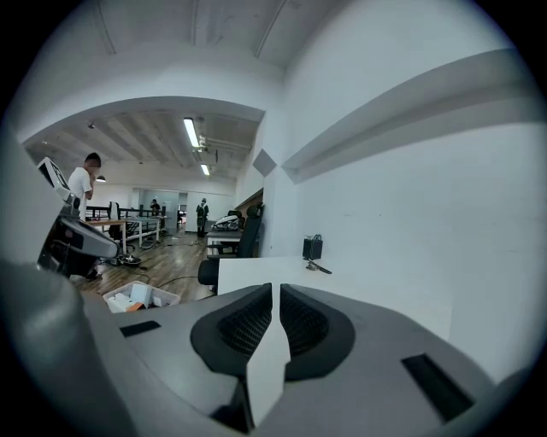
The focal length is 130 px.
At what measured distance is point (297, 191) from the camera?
123.2cm

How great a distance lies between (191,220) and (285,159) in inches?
205.92

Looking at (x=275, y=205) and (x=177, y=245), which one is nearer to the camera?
(x=275, y=205)

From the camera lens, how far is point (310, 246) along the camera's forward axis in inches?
32.82

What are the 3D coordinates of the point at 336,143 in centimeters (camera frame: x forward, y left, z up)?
(75.4, -41.6, 51.4)

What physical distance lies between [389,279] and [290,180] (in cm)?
111.4

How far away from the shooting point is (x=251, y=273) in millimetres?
565

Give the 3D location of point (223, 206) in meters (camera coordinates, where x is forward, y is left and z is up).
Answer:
(5.277, 2.178, 0.541)

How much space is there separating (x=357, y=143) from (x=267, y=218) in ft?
3.317

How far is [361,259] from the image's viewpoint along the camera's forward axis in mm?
576

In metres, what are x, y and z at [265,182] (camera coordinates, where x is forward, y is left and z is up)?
(1.566, 0.116, 0.465)

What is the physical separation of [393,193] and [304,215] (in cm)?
70.1

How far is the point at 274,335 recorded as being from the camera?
0.768 ft

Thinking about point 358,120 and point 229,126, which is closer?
point 358,120

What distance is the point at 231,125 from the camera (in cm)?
287.9

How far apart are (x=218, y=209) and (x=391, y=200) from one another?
18.351ft

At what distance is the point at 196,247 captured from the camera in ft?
13.030

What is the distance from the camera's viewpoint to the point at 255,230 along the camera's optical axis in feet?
4.236

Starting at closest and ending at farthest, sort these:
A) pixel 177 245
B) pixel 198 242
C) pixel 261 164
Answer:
pixel 261 164, pixel 177 245, pixel 198 242

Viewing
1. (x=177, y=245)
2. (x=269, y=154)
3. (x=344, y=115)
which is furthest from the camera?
(x=177, y=245)

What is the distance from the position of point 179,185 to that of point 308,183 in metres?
5.828

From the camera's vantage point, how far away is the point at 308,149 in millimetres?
881

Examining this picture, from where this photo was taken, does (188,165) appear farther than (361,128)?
Yes
